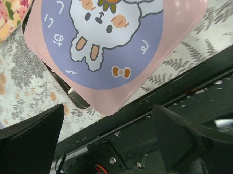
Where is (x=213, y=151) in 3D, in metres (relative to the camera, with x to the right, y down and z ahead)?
(0.039, 0.026, 0.064)

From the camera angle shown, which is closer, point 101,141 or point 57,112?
point 57,112

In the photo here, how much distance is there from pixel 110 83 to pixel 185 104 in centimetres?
11.9

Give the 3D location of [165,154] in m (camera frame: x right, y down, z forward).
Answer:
(0.037, 0.050, 0.117)

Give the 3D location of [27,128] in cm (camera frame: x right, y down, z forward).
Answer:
(-4.9, 2.3, 8.4)

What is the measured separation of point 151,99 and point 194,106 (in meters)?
0.066

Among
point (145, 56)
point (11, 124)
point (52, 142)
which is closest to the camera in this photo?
point (52, 142)

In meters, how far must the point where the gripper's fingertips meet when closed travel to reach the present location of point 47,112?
0.056

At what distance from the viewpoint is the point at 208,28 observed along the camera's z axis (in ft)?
0.652

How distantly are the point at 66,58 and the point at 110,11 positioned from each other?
89 mm

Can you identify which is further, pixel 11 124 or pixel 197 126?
pixel 11 124

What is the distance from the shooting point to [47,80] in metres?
0.346

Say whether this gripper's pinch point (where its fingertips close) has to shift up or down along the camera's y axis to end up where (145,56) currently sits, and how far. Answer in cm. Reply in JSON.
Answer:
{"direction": "up", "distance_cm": 5.5}

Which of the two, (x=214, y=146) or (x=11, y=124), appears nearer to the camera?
(x=214, y=146)

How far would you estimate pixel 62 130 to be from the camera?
1.230 ft

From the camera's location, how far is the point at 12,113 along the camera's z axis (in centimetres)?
45.2

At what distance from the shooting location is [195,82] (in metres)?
0.232

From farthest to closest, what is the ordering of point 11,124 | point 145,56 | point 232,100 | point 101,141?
point 11,124
point 101,141
point 232,100
point 145,56

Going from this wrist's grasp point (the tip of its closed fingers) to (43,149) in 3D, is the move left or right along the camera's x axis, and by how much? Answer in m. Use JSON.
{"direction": "left", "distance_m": 0.041}

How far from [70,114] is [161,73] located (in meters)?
0.218

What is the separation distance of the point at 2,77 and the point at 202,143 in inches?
19.75

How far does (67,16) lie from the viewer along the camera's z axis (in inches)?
7.83

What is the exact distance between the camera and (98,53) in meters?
0.201

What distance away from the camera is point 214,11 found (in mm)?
191

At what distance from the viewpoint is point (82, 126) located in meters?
0.343

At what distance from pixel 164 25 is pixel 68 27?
0.392 ft

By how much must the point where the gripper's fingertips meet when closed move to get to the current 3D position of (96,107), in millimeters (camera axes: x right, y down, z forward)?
(-21, 9, 73)
